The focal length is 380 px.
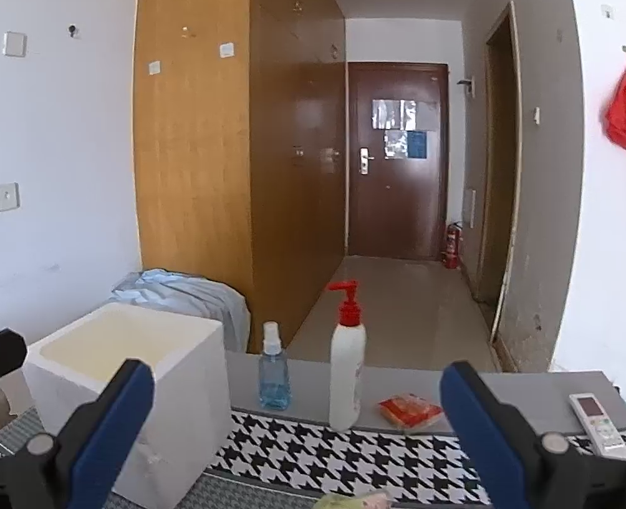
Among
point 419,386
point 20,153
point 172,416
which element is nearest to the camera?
point 172,416

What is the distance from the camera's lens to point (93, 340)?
0.402 m

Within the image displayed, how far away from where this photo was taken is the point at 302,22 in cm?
197.0

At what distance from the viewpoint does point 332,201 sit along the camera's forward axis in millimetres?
3150

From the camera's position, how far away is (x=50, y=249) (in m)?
1.136

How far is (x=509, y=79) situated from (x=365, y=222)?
2075 mm

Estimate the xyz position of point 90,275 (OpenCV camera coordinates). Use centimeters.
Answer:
(-89.2, 8.3, 134.8)

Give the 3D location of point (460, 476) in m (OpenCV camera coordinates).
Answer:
(0.172, 0.253, 0.362)

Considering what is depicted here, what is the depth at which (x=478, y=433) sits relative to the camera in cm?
8.2

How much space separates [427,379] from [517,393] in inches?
5.95

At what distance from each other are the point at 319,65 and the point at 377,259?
2.051 m

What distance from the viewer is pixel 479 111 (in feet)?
8.993

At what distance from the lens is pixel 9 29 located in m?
0.778

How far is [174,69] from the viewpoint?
1.408 metres

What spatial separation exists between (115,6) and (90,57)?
0.297 m

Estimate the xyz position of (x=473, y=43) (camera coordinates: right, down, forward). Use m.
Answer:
(1.406, -1.817, 2.731)

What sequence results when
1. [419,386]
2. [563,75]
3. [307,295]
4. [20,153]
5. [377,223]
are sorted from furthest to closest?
[377,223]
[307,295]
[563,75]
[20,153]
[419,386]

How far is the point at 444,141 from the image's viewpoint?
352.0cm

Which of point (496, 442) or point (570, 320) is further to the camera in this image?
point (570, 320)

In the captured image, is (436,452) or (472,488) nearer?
(472,488)

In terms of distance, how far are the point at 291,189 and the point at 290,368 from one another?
4.958 ft

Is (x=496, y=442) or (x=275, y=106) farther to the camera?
(x=275, y=106)

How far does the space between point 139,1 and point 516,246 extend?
2265 mm
